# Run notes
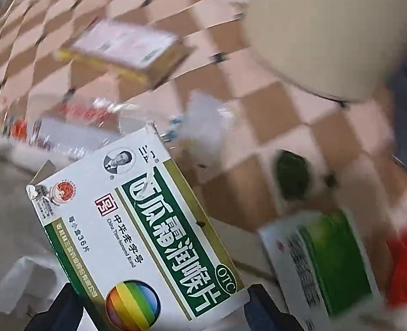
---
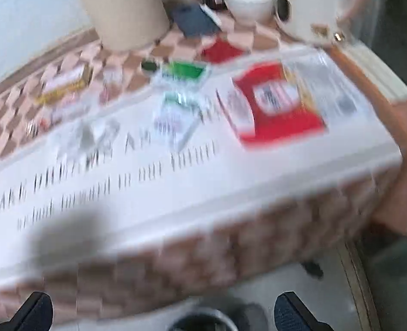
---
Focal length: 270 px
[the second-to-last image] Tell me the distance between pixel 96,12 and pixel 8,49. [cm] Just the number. 14.1
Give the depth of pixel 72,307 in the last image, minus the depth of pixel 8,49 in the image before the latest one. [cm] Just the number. 10.6
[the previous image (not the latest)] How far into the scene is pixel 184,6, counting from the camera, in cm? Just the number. 26.5
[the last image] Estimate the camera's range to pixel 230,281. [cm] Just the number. 48.1
